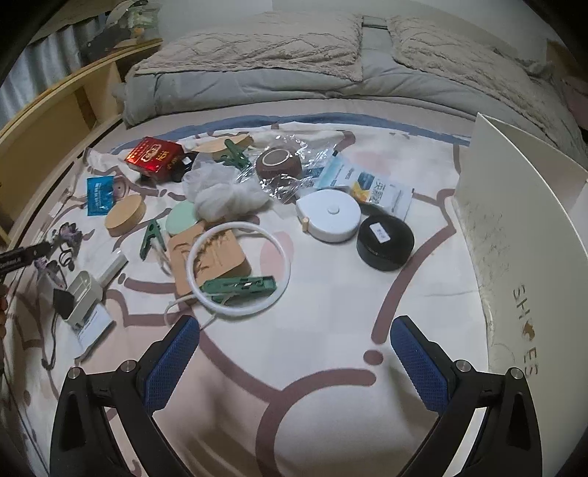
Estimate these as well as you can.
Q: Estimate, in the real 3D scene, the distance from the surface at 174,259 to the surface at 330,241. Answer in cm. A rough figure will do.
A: 14 cm
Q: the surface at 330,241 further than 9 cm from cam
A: yes
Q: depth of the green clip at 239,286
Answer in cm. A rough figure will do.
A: 16 cm
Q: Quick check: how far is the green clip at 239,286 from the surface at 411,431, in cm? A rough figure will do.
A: 16 cm
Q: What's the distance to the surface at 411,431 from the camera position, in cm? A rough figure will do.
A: 10 cm
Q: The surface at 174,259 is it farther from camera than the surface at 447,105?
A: no
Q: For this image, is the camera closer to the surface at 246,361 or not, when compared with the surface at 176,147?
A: yes
